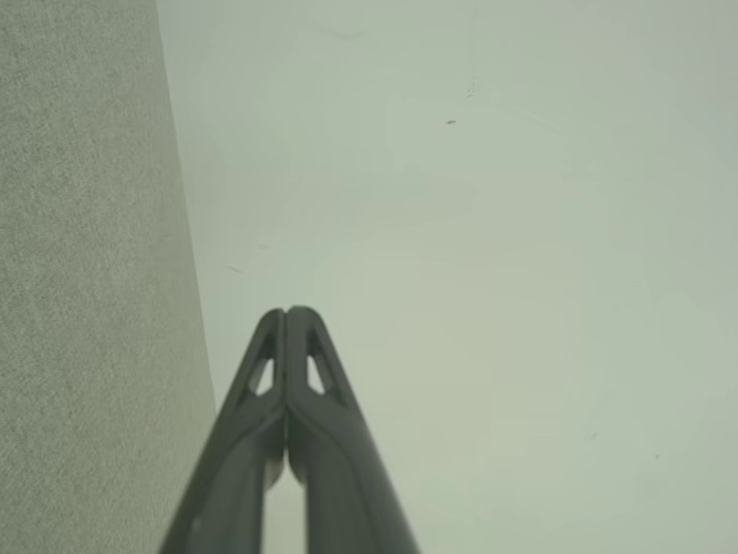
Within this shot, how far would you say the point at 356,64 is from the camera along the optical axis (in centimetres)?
49.1

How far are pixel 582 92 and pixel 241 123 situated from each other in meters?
0.304

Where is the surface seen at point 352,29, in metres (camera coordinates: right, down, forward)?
(-0.015, -0.214, 0.481)

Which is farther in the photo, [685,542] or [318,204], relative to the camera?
[685,542]

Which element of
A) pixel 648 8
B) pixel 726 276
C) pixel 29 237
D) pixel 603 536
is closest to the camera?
pixel 29 237

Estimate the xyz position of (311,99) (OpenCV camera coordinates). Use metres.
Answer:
(-0.052, -0.161, 0.497)

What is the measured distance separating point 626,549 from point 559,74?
57.4cm

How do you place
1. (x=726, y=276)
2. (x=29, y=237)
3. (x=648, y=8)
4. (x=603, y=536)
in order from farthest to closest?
1. (x=603, y=536)
2. (x=726, y=276)
3. (x=648, y=8)
4. (x=29, y=237)

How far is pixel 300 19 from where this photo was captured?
47.4cm

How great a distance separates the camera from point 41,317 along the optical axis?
8.57 inches

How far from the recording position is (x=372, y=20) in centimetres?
48.0

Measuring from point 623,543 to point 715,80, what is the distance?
534 mm

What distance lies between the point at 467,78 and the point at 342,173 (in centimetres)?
13.6

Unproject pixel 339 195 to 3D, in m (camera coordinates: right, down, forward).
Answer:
(-0.029, -0.078, 0.530)

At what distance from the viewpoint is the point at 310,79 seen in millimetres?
491

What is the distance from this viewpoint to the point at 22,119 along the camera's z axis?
0.686 feet

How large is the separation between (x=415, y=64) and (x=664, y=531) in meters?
0.627

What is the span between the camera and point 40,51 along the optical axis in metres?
0.224

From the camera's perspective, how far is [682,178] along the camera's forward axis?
1.800ft

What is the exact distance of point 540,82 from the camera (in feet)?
1.672

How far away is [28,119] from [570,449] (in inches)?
25.04

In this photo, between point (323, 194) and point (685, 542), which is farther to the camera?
point (685, 542)

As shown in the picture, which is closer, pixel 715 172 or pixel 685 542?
pixel 715 172
